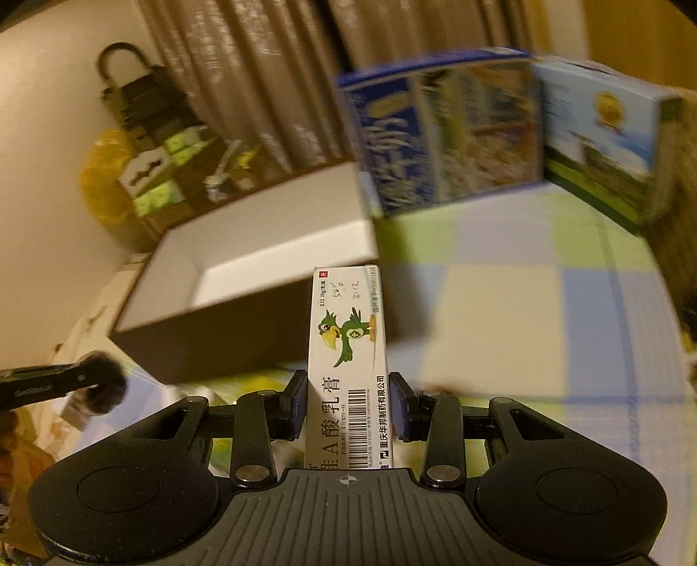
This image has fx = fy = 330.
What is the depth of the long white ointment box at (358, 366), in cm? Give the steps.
Real span ≈ 3.3 cm
Endpoints: (307, 368), (387, 366)
Apparent span = √((387 − 307)² + (368 − 366)²) = 80 px
Depth = focal length × real span / apparent span = 330 × 3.3 / 80 = 13.6 cm
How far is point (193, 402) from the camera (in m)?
0.09
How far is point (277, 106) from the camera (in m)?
1.49
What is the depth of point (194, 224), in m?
0.50
